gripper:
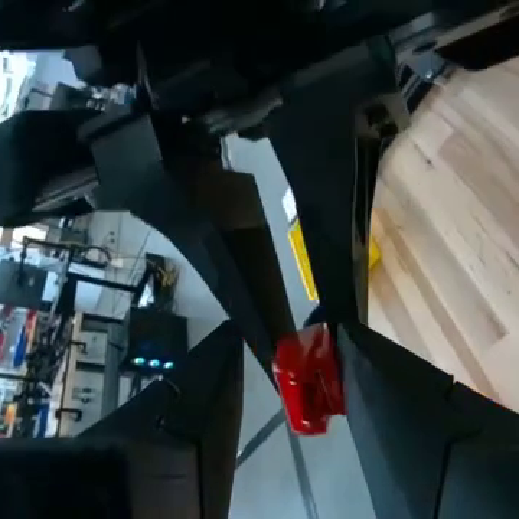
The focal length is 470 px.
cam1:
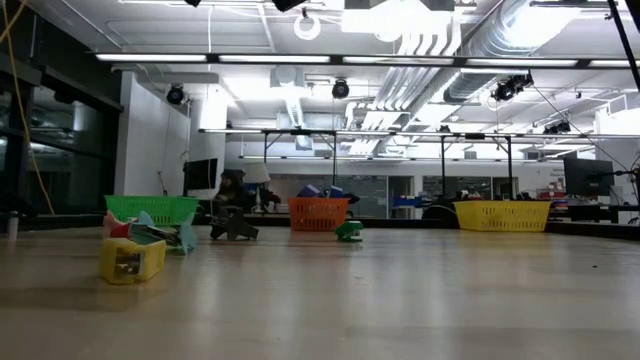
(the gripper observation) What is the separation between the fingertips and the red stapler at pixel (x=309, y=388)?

About 10 mm.

